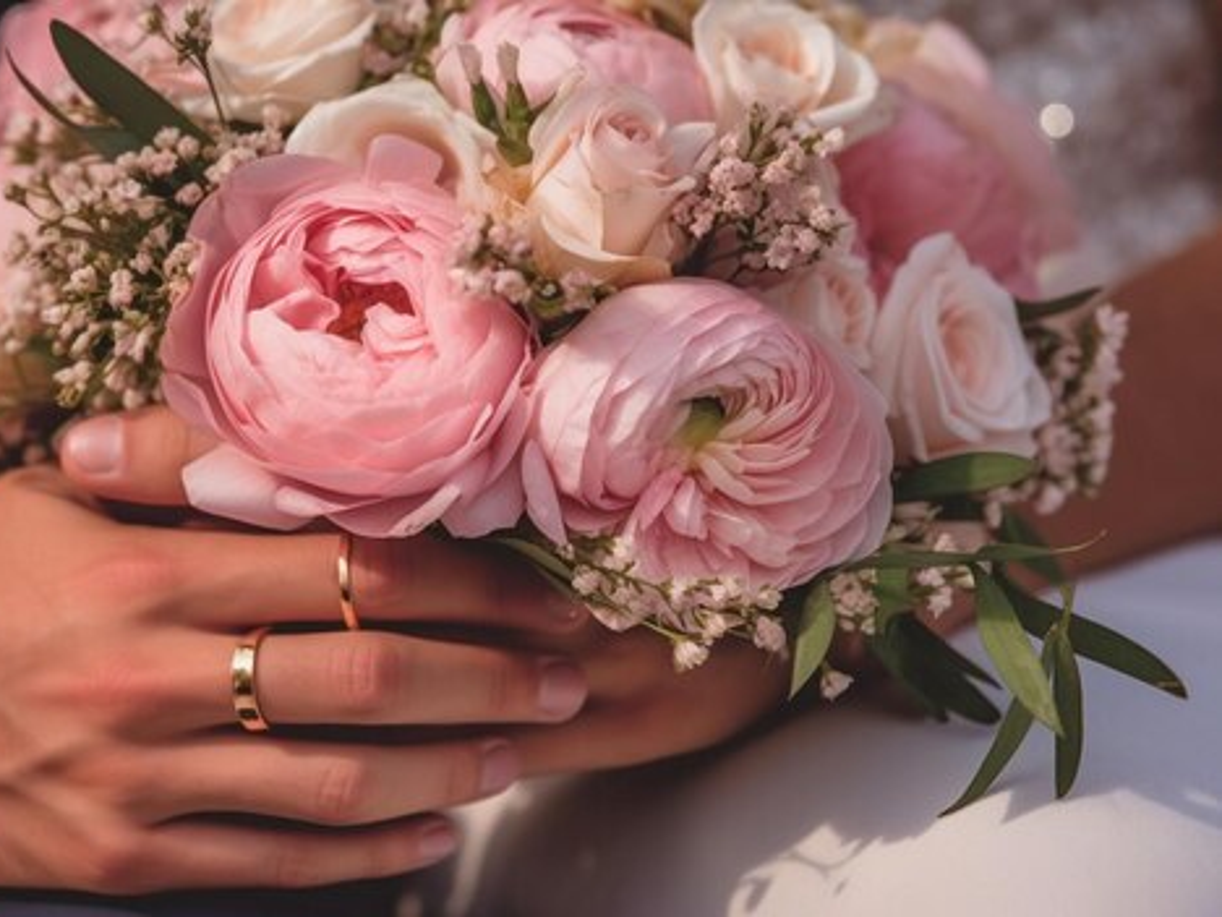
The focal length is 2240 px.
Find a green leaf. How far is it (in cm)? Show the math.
Position in the image: (959, 557)
Endpoints: (844, 568), (1095, 542)
Size in the image = √((1095 − 844)² + (568 − 542)²) = 252 px
Actual size ≈ 5.0 cm
Depth = focal length × actual size / size in the image = 2240 × 5.0 / 252 = 44.4 cm
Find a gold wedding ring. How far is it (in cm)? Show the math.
Position in the image: (246, 683)
Endpoints: (249, 633), (249, 730)
Size in the image = 730 − 633 = 97 px
Actual size ≈ 2.0 cm
Depth = focal length × actual size / size in the image = 2240 × 2.0 / 97 = 46.2 cm
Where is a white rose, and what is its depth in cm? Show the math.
Position in the image: (956, 359)
Endpoints: (917, 244), (985, 450)
Size in the image = √((985 − 917)² + (450 − 244)²) = 217 px
Actual size ≈ 4.7 cm
Depth = focal length × actual size / size in the image = 2240 × 4.7 / 217 = 48.5 cm
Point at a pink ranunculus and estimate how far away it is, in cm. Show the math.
Position in the image: (345, 351)
Endpoints: (262, 163), (419, 529)
Size in the image = √((419 − 262)² + (529 − 163)²) = 398 px
Actual size ≈ 7.8 cm
Depth = focal length × actual size / size in the image = 2240 × 7.8 / 398 = 43.9 cm
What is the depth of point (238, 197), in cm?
44.9
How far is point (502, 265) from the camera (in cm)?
42.7
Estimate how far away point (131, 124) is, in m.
0.477
